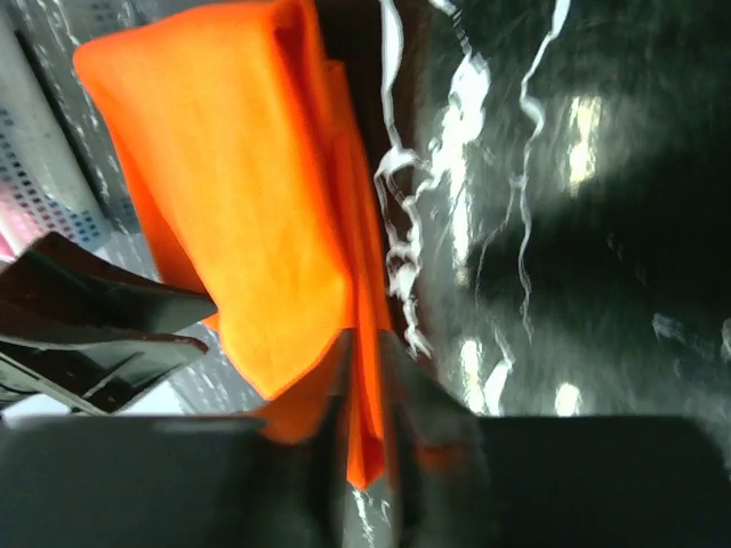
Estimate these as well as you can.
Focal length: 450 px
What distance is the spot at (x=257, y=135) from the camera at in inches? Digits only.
6
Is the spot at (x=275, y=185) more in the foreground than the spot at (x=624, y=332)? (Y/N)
N
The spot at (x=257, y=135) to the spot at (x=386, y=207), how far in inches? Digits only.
2
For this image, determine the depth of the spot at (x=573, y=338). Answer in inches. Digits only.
5
